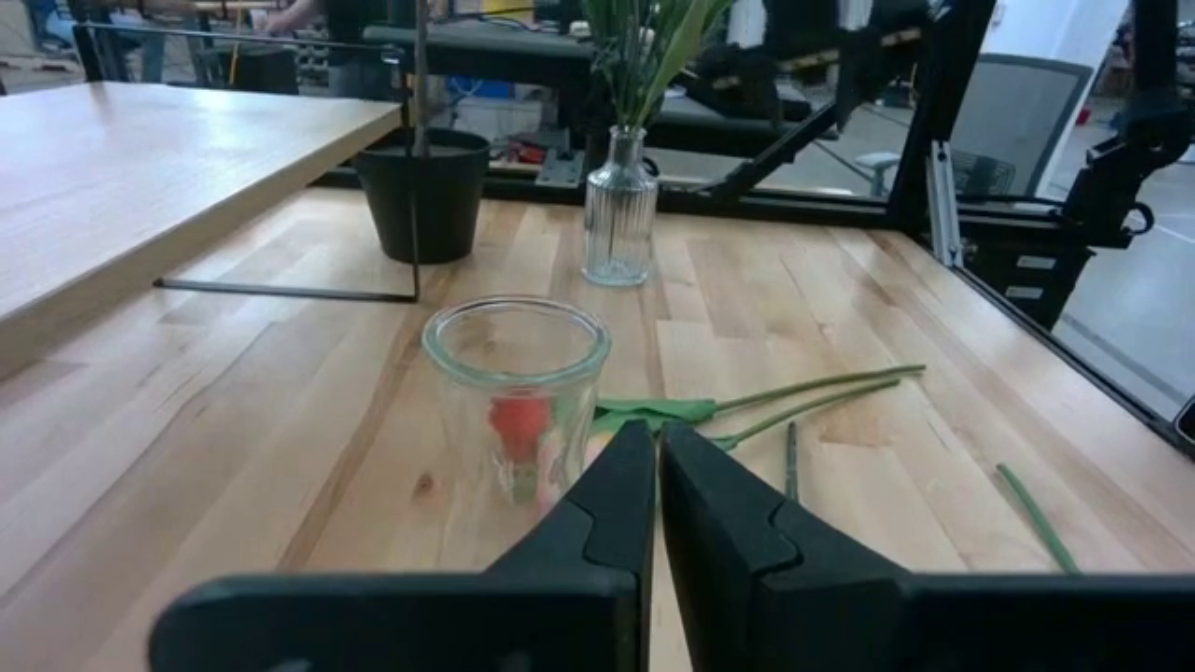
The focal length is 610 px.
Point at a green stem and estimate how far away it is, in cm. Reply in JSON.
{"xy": [1052, 540], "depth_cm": 29.4}
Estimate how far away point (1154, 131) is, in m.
0.643
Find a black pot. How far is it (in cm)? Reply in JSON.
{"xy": [445, 178], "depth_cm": 49.6}
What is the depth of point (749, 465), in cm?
32.4
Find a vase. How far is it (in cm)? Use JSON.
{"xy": [620, 185], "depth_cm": 48.9}
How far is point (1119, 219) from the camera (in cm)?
70.7
